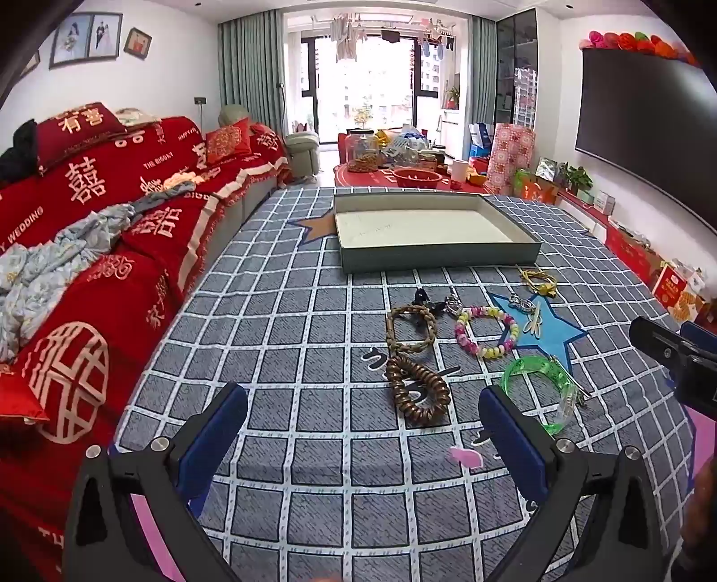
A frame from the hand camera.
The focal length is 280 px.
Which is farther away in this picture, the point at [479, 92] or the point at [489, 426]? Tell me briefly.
The point at [479, 92], by depth.
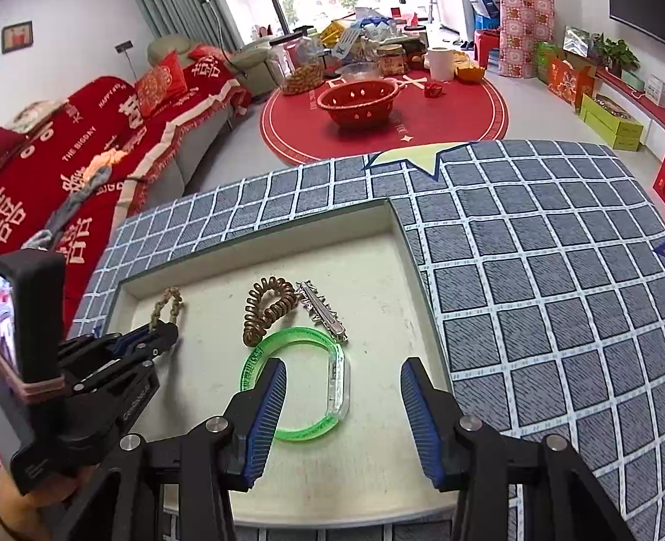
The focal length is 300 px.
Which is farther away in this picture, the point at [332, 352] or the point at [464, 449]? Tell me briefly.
The point at [332, 352], by depth.
